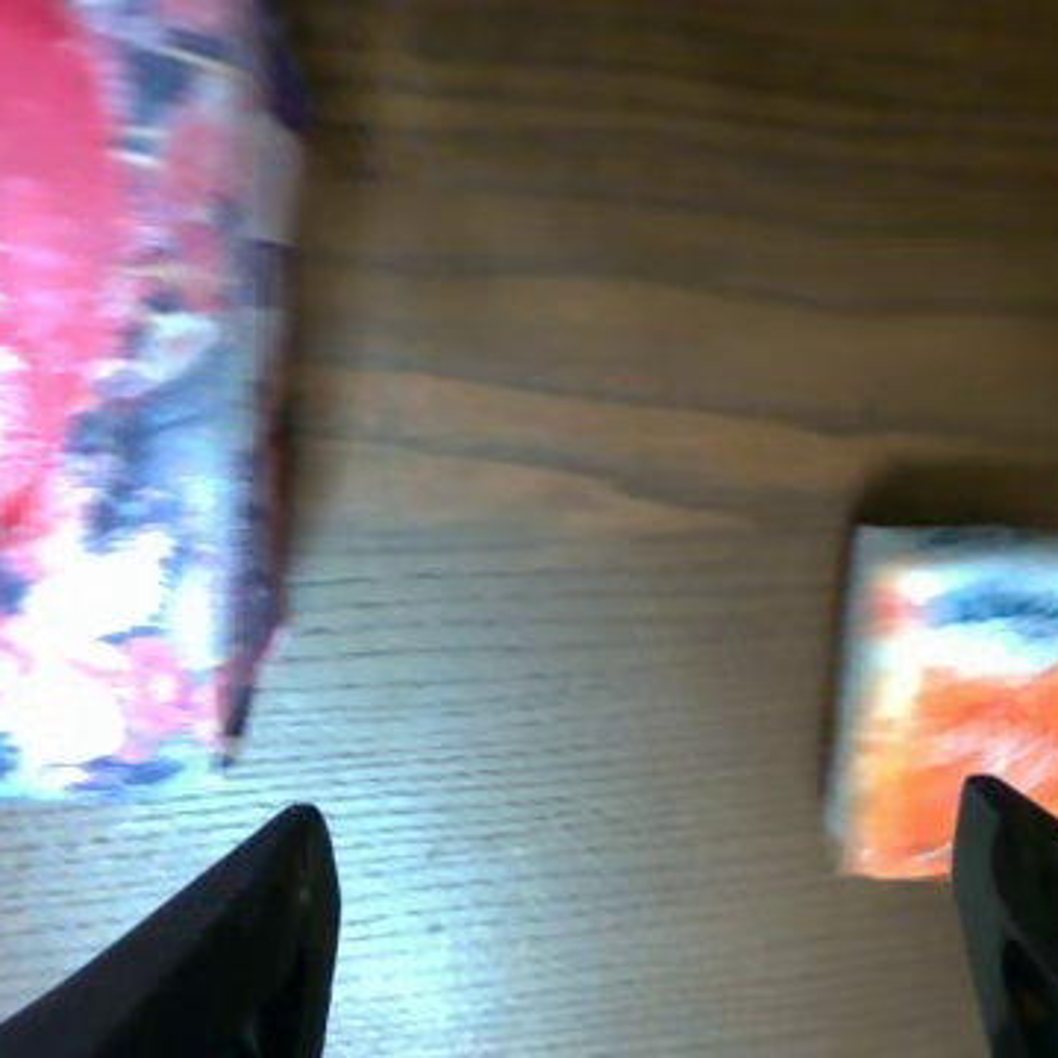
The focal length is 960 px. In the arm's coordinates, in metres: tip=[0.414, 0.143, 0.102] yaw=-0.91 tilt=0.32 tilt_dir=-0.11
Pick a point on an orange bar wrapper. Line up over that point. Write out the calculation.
Orange bar wrapper: pixel (977, 612)
Where the gripper would land: (503, 590)
Gap right in the picture ≈ 0.095 m
Gap up in the picture ≈ -0.004 m
Picture right, in the arm's axes = (cos(yaw), sin(yaw)) = (cos(-0.91), sin(-0.91)) = (0.614, -0.790)
Picture up, in the arm's axes = (-sin(yaw), cos(yaw)) = (0.790, 0.614)
Move = gap right · picture right + gap up · picture up = 0.095 · (0.614, -0.790) + (-0.004) · (0.790, 0.614) = (0.055, -0.078) m
New position = tip + move = (0.414, 0.143) + (0.055, -0.078) = (0.469, 0.065) m
Length of the move = √(0.055² + (-0.078)²) = 0.095 m
Lined up before moving (within 0.02 m)? 0.095 ≥ 0.02, so no
